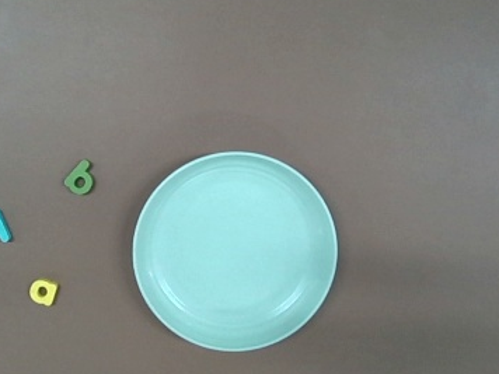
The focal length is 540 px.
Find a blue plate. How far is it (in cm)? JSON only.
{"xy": [236, 237], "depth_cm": 54.7}
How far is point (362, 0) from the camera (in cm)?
51.8
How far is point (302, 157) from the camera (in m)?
0.54
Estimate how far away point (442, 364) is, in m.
0.57
